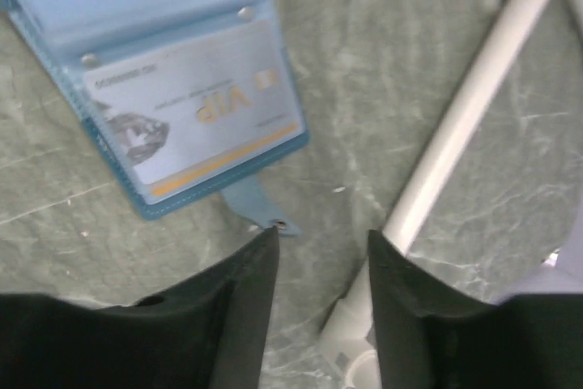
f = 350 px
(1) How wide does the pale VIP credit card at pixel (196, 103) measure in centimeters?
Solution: 6 cm
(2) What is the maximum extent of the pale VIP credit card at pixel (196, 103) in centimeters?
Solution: 9 cm
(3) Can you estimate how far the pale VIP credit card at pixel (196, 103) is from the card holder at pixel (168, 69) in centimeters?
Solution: 2 cm
